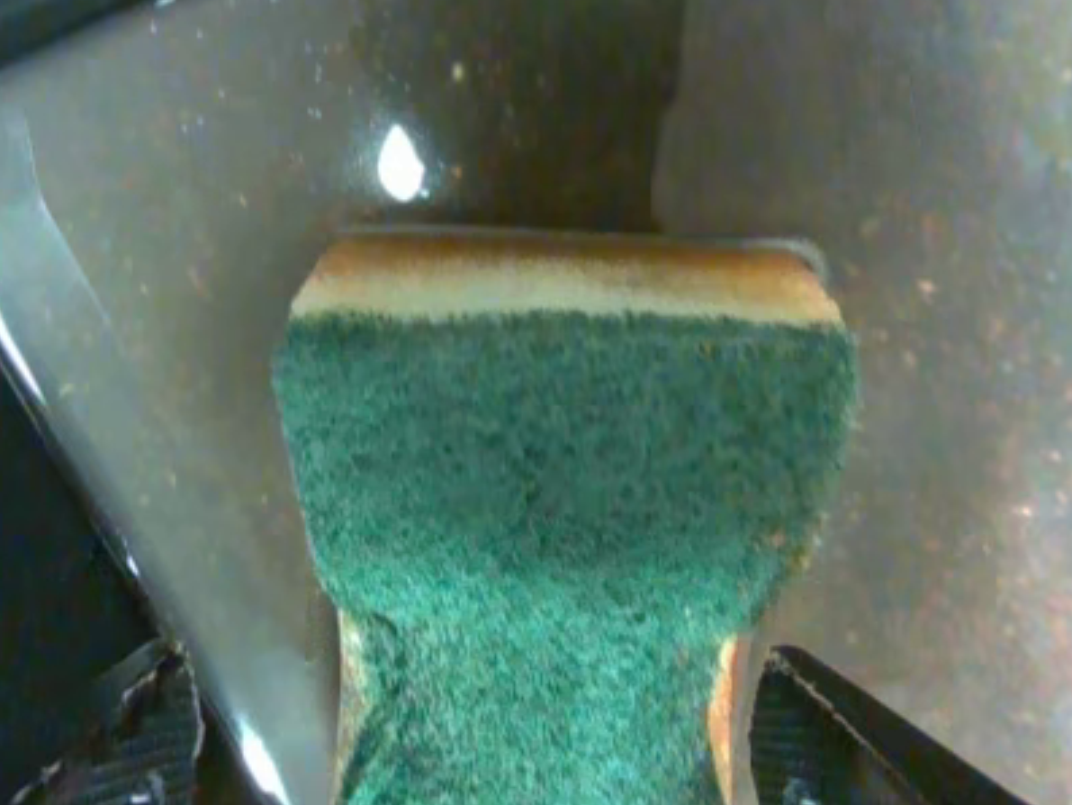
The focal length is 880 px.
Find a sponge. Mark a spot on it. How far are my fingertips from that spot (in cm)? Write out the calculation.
Where the fingertips would meet: at (468, 691), depth: about 9.5 cm
Sponge: at (565, 398), depth: about 8.2 cm
Ahead = object depth - fingertip depth = 8.2 - 9.5 = -1.3 cm
Right of the fingertips: about 0.9 cm
Down from the fingertips: about -3.2 cm
Total distance = sqrt(ahead^2 + right^2 + down^2) = sqrt((-1.3)^2 + 0.9^2 + (-3.2)^2) = 3.6 cm
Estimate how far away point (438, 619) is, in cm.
9.3
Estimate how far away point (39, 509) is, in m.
0.116
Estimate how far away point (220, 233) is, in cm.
10.9
